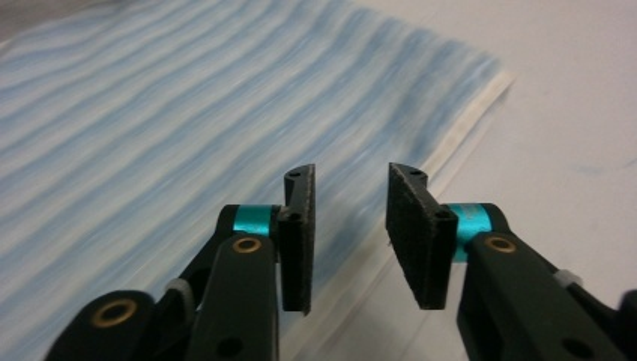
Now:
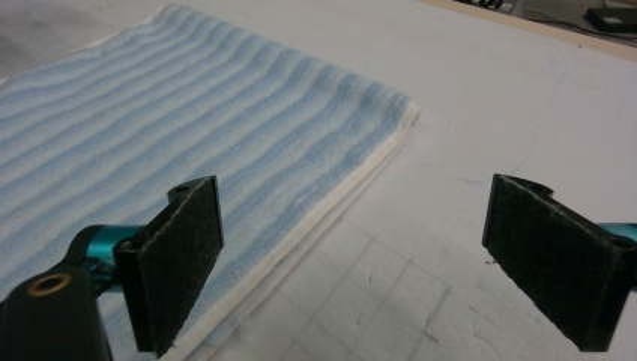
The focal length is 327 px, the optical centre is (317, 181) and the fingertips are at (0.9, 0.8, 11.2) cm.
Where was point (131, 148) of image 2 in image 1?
[156, 128]
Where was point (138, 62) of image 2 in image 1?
[159, 18]
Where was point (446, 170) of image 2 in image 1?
[552, 155]
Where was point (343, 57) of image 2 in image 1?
[404, 6]
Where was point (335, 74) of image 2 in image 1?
[400, 28]
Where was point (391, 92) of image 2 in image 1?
[474, 51]
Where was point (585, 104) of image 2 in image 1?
out of view
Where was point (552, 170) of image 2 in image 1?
out of view
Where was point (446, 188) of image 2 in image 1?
[556, 179]
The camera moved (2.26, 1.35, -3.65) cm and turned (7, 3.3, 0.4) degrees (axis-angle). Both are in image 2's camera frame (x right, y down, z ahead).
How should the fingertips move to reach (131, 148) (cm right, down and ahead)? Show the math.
In image 1: (156, 128)
Lens distortion: small
Without the rotation = (156, 128) rotated by (-7, -3.3, -0.4) degrees = (134, 169)
Disparity in y = 169 − 148 = 21 px
Pixels from centre = 169 − 181 = -12 px
Depth = (focal length × move down − pixels from centre × move ahead) ÷ disparity = (327 × 1.35 − (-12) × (-3.65)) ÷ 21 = (441.45 − 43.8) ÷ 21 = 397.65 ÷ 21 = 18.9 cm
Right of the camera = (x − centre x) × depth ÷ focal length = (131 − 317) × 18.9 ÷ 327 = -10.8 cm
Down from the camera = (y − centre y) × depth ÷ focal length = (148 − 181) × 18.9 ÷ 327 = -1.9 cm
From the fingertips = (right, down, depth) − fingertips = (-10.8, -1.9, 18.9) − (0.9, 0.8, 11.2) = (-11.7, -2.7, 7.7) cm
Between the fingers? no
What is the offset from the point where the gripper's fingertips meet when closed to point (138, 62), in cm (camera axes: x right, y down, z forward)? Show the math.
In image 1: (159, 18)
Lens distortion: small
Without the rotation = (159, 18) rotated by (-7, -3.3, -0.4) degrees = (143, 62)
Disparity in x = 143 − 138 = 5 px, too small to triangulate
Depth by eye ≈ 25.9 cm
Right of the camera = (x − centre x) × depth ÷ focal length = (138 − 317) × 25.9 ÷ 327 = -14.2 cm
Down from the camera = (y − centre y) × depth ÷ focal length = (62 − 181) × 25.9 ÷ 327 = -9.4 cm
From the fingertips = (right, down, depth) − fingertips = (-14.2, -9.4, 25.9) − (0.9, 0.8, 11.2) = (-15.1, -10.2, 14.7) cm
Between the fingers? no
